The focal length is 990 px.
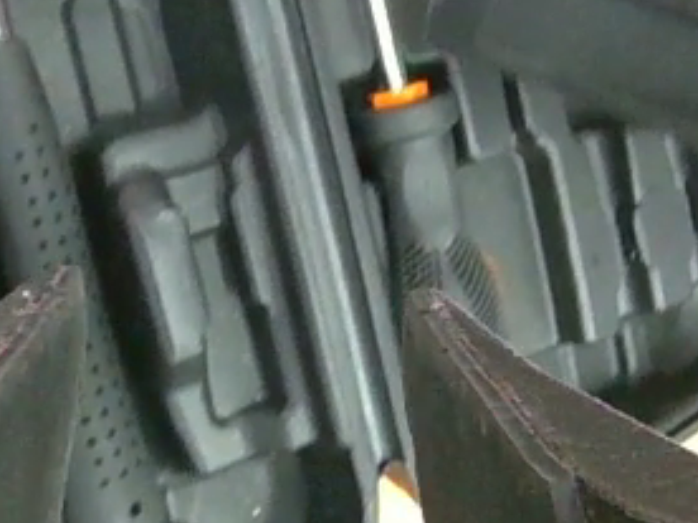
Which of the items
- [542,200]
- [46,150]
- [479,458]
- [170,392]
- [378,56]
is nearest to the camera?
[479,458]

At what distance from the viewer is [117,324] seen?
202 millimetres

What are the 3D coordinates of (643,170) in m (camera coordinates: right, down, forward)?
(0.079, -0.025, 0.276)

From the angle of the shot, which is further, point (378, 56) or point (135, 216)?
point (378, 56)

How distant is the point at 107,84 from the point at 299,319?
66 millimetres

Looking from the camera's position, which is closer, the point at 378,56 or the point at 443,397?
the point at 443,397

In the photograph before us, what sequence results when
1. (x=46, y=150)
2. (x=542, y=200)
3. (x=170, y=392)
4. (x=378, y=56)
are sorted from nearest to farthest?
(x=46, y=150) → (x=170, y=392) → (x=378, y=56) → (x=542, y=200)

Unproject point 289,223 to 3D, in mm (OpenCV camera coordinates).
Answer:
(-13, -8, 206)

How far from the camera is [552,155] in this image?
25.7cm

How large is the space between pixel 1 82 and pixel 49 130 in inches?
0.52

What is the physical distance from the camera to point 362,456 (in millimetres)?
219

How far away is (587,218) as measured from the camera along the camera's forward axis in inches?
10.45

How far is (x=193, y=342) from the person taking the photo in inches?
7.92

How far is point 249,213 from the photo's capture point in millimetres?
207

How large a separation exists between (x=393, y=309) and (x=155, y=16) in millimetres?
84

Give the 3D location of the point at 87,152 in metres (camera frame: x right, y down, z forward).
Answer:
(-0.055, -0.023, 0.201)

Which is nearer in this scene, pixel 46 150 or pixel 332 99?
pixel 46 150

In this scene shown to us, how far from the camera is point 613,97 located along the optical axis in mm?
197

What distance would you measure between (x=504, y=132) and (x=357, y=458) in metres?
0.088

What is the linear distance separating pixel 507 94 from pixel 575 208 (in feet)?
0.114

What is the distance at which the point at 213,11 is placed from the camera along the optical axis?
0.201 m

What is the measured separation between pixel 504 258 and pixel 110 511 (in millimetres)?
119

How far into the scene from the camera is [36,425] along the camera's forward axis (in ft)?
0.365
